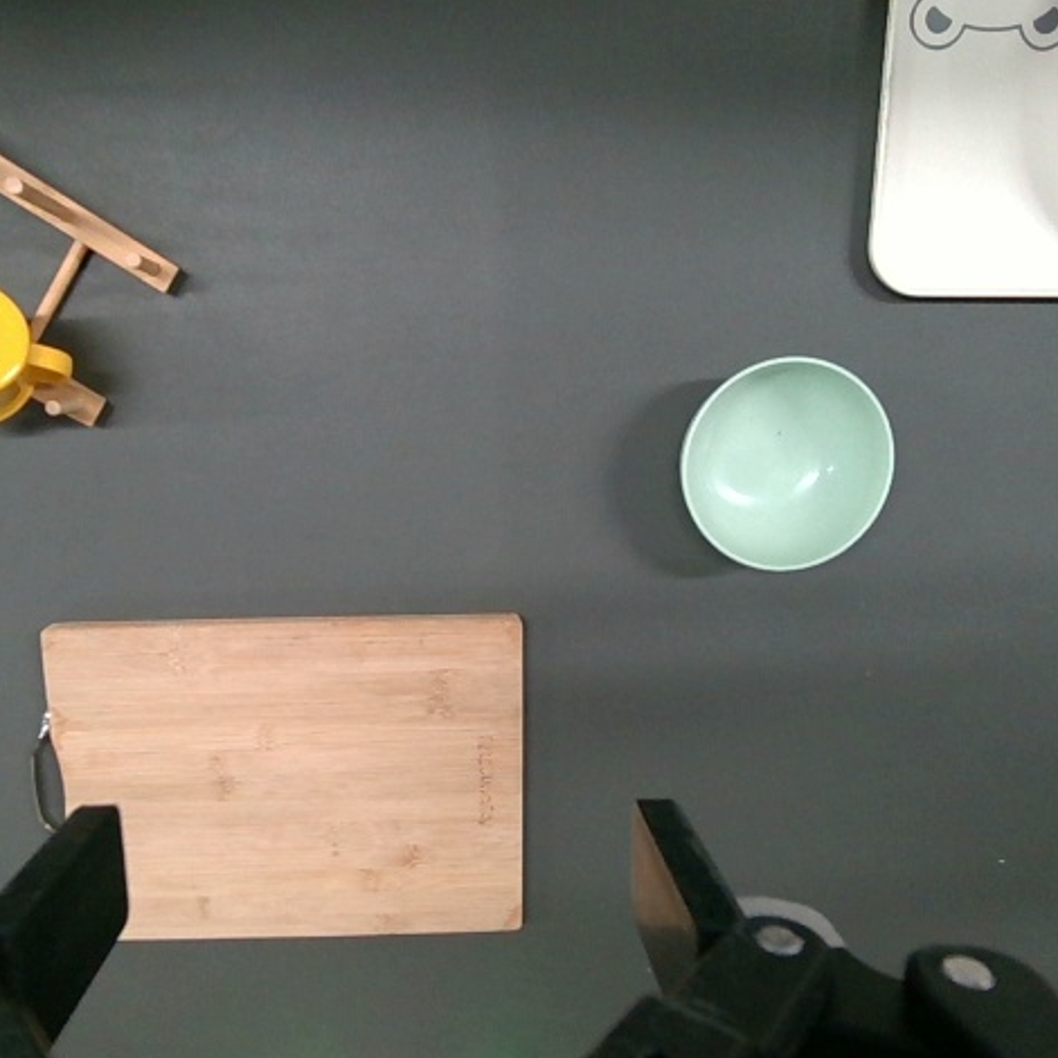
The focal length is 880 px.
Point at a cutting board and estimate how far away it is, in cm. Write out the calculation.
Position in the image: (311, 773)
Opposite edges: (64, 781), (521, 773)
Apparent size = √((521 - 64)² + (781 - 773)²) = 457 px
Physical size ≈ 32.3 cm
Distance from the camera = focal length · physical size / apparent size = 880 · 32.3 / 457 = 62.2 cm
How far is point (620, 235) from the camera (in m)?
0.568
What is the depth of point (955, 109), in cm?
55.7
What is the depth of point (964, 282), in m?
0.574
